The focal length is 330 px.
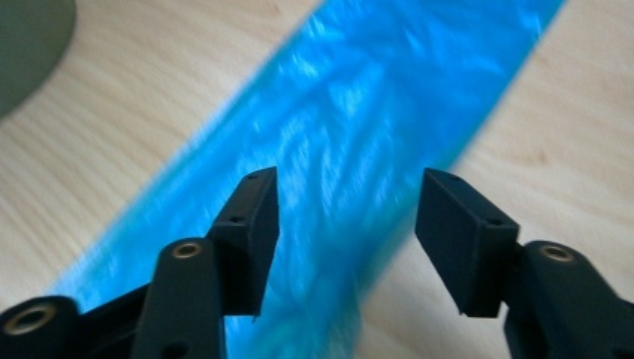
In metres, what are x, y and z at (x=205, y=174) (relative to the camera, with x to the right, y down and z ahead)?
(-0.052, -0.002, 0.154)

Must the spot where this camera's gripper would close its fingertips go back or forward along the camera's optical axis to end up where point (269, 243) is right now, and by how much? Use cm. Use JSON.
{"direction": "back", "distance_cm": 2.0}

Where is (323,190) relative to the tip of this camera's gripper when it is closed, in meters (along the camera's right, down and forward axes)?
(-0.005, -0.001, 0.037)

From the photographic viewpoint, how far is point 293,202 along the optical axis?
5.82 inches

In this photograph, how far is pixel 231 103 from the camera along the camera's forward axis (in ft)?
0.56

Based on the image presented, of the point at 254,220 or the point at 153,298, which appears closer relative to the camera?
the point at 153,298

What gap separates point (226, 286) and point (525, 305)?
0.203ft

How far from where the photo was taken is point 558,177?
0.15m

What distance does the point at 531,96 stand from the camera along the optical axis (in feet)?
0.56

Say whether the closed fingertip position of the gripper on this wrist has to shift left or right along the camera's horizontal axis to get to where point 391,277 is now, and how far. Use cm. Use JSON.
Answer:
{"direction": "right", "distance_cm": 2.2}

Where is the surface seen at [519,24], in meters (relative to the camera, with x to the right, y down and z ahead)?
(0.120, -0.091, 0.190)

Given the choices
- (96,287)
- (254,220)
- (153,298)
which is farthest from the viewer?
(96,287)

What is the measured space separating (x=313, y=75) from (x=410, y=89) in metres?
0.05

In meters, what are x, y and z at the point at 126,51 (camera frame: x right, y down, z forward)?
(-0.108, -0.072, 0.183)

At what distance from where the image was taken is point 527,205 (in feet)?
0.48

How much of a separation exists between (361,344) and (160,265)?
0.09 metres

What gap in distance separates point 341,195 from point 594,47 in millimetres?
171

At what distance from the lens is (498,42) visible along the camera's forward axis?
18.4cm

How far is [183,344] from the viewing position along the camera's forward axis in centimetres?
4.6

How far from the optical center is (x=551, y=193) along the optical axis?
0.15 meters

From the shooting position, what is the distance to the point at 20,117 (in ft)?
0.55

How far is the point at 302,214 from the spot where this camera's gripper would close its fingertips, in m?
0.04

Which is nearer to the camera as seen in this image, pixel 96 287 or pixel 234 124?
pixel 96 287

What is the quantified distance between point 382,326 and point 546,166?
0.359 feet

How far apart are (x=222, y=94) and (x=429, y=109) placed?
4.28 inches

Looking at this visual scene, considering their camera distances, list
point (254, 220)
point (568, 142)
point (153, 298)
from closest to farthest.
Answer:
point (153, 298)
point (254, 220)
point (568, 142)
